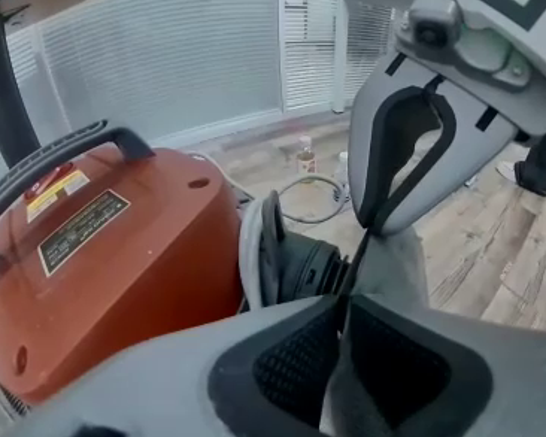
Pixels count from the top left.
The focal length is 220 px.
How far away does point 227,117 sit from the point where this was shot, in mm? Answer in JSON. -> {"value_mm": 1137}
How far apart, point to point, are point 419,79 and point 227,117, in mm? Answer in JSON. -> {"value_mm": 1180}
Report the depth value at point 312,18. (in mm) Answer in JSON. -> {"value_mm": 892}
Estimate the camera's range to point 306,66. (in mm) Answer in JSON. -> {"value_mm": 1077}
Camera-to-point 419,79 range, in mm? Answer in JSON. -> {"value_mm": 94}
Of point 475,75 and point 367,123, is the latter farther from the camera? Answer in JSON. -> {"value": true}
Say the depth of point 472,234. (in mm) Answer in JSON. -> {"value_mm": 525}
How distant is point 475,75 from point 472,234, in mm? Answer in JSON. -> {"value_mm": 699}
